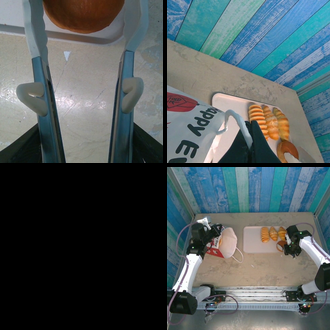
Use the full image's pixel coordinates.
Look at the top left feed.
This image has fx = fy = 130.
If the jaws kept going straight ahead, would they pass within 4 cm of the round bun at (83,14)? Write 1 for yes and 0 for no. 0
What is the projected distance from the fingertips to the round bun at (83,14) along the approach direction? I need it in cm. I'd say 6.2 cm.
